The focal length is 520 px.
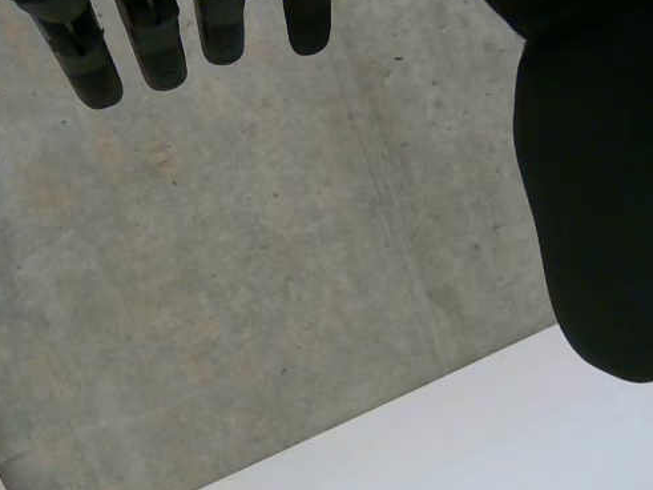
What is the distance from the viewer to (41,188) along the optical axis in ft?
1.99

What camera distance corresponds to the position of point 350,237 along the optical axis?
684 millimetres

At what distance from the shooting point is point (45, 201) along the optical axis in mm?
608

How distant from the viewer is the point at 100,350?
0.63 m

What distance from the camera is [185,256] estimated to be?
25.36 inches

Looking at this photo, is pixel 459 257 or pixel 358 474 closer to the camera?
pixel 358 474

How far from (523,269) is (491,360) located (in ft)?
0.45

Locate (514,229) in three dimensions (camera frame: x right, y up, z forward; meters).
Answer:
(0.263, 0.022, 0.731)

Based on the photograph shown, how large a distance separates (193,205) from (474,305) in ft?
1.32

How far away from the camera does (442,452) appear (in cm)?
58.6

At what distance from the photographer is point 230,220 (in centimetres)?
65.1

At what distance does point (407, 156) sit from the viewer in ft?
2.26

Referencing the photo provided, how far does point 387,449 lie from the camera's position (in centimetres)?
62.1

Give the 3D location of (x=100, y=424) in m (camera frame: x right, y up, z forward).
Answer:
(-0.281, -0.222, 0.642)

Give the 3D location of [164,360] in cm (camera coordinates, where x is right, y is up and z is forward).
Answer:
(-20.3, -14.4, 65.1)

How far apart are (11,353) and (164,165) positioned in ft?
0.94

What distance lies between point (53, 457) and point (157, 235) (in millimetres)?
303

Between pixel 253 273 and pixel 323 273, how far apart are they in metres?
0.09

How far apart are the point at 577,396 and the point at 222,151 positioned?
51.0cm
